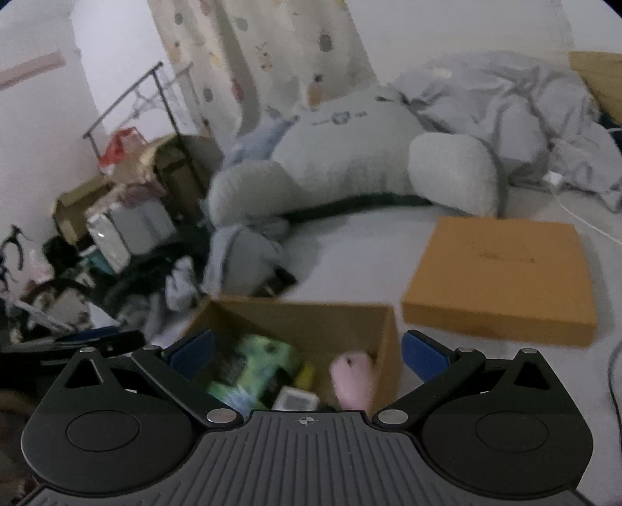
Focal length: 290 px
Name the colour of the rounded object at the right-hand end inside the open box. Pink
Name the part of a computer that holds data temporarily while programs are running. RAM
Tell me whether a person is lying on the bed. No, nobody is lying on the bed.
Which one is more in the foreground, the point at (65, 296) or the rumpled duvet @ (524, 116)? the rumpled duvet @ (524, 116)
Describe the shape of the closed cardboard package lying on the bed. Flat and rectangular
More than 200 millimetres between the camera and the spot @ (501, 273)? yes
